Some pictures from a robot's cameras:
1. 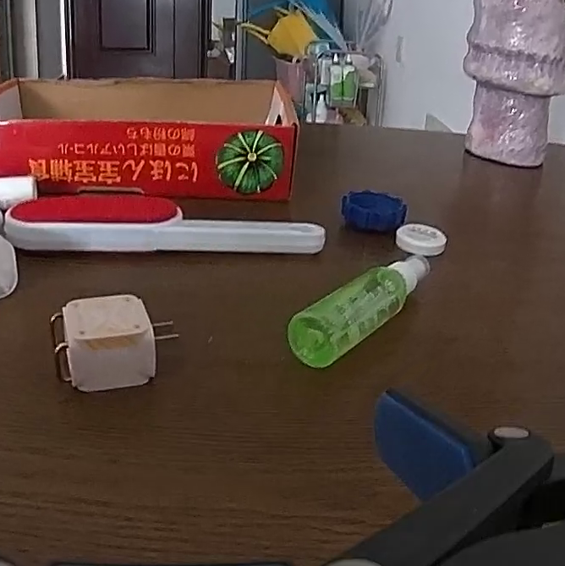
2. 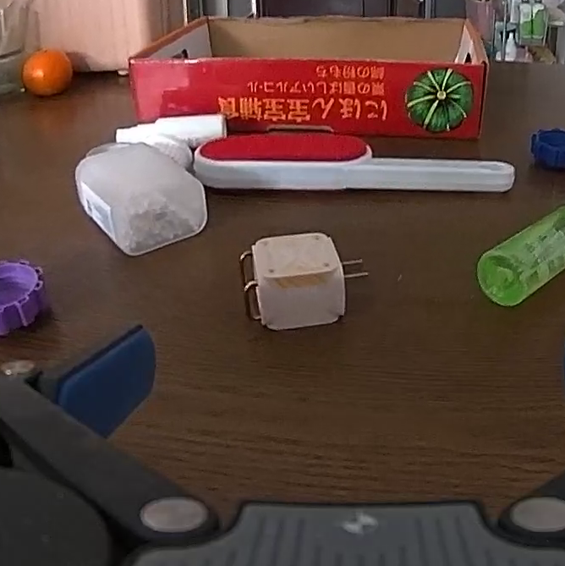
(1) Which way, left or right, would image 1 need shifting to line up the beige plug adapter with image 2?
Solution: right
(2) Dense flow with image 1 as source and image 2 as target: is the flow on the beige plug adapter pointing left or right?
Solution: right
